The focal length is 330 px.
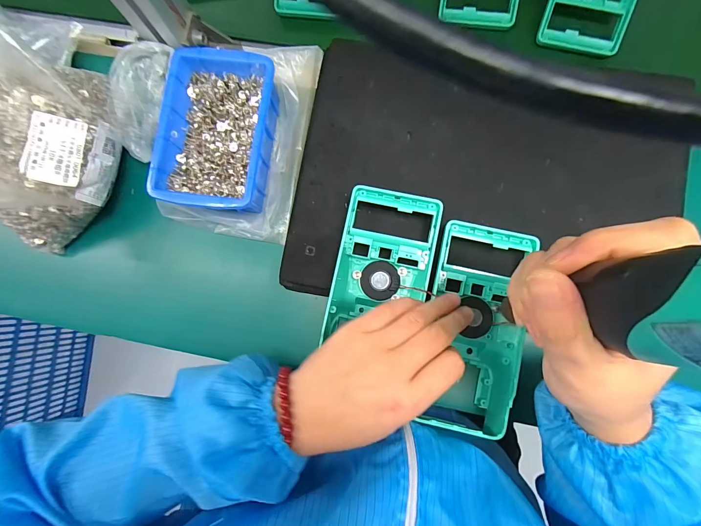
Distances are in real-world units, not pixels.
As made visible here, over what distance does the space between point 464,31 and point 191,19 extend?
0.933 feet

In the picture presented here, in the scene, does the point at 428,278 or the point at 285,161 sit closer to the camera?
the point at 428,278

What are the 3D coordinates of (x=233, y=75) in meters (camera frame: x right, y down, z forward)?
(-0.116, -0.186, 0.324)

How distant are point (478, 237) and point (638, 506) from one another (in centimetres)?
19.3

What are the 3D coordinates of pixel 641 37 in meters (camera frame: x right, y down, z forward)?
(0.335, -0.259, 0.375)

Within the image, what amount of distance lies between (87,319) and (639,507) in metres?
0.55

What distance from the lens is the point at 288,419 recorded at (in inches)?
8.87

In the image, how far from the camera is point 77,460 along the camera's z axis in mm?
234

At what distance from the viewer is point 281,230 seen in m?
0.33

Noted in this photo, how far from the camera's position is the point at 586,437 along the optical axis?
7.87 inches

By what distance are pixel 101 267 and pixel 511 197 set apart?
45.5 centimetres

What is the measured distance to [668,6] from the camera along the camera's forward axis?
0.36 m

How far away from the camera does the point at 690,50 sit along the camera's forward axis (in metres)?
0.36

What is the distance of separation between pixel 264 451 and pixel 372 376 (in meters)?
0.09

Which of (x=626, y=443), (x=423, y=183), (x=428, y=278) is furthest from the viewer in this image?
(x=423, y=183)

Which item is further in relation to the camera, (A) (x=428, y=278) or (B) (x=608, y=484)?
(A) (x=428, y=278)

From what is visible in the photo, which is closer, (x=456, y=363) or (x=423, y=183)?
(x=456, y=363)

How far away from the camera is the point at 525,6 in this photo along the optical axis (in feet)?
1.11

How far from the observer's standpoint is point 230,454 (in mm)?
207

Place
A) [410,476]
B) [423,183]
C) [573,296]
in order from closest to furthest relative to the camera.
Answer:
[573,296] → [410,476] → [423,183]

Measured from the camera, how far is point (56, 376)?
95.3 centimetres

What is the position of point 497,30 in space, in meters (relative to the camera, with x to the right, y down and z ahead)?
(0.157, -0.248, 0.348)

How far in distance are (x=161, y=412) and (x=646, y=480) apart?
311 millimetres
